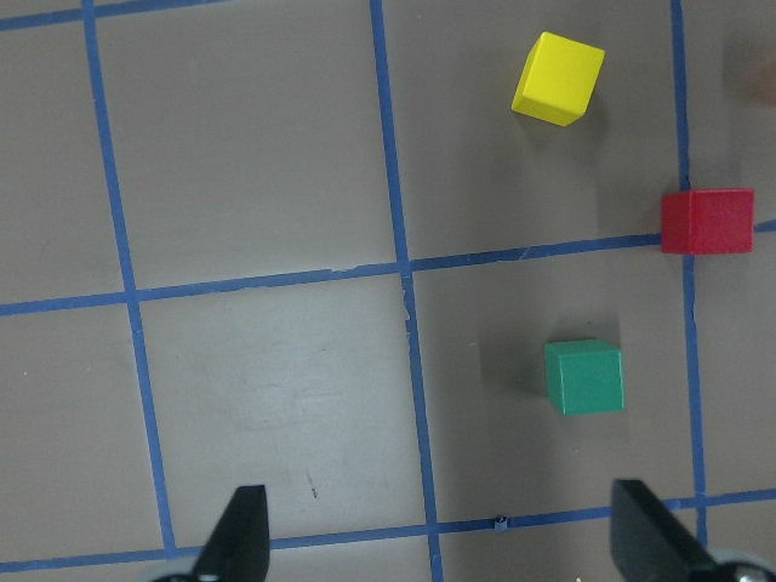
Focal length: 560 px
Considering only the image's vertical axis, to reach the green block at (x=583, y=369), which way does the yellow block at (x=561, y=67) need to move?
Down.
From this view, does the yellow block at (x=561, y=67) appear wider than 83 millimetres? Yes or no?
No.
In which direction, left or right, would the yellow block at (x=561, y=67) need to slide to be horizontally centred in this wrist-camera image?
Left.
which way would the green block at (x=583, y=369) have to go, left or right, to be in the middle of the frame horizontally?
Left.
